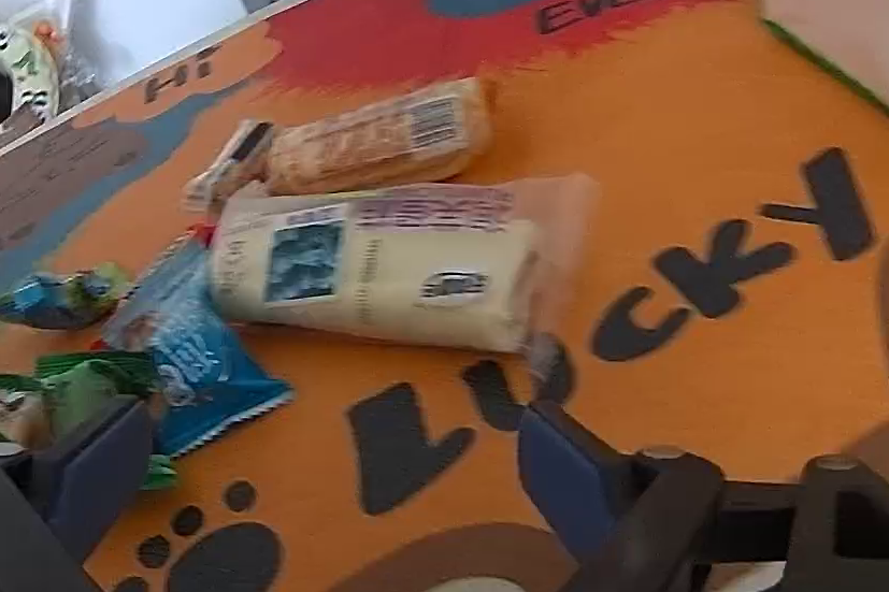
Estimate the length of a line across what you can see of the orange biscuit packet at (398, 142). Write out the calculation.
Real span ≈ 8.6 cm
Edge pixels: (267, 181), (489, 117)
Span in pixels = sqrt((489 - 267)^2 + (181 - 117)^2) = 231 px
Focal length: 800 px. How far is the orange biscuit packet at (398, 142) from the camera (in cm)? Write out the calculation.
Distance from the camera = focal length * real span / span in pixels = 800 * 8.6 / 231 = 29.8 cm
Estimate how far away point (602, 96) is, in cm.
29.4
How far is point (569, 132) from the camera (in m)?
0.286
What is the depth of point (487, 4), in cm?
40.1
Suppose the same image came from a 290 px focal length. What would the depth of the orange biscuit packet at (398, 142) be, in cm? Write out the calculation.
Distance from the camera = focal length * real span / span in pixels = 290 * 8.6 / 231 = 10.8 cm
